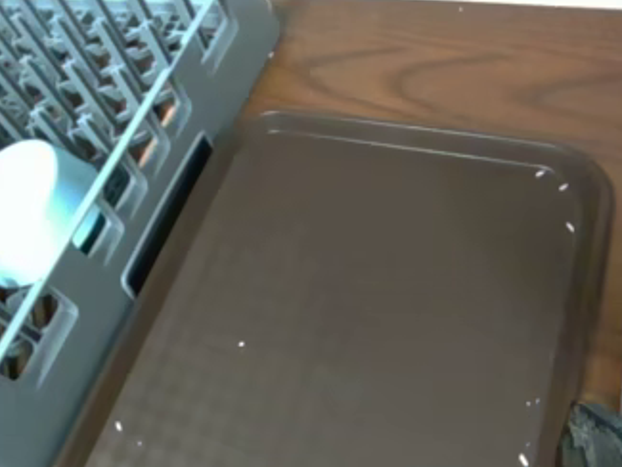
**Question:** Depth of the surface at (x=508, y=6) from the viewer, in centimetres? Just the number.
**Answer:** 56

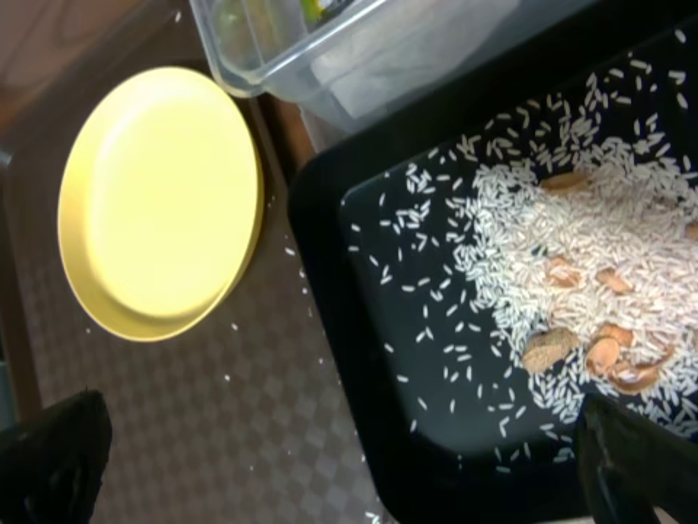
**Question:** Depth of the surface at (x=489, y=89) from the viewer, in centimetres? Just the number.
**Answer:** 22

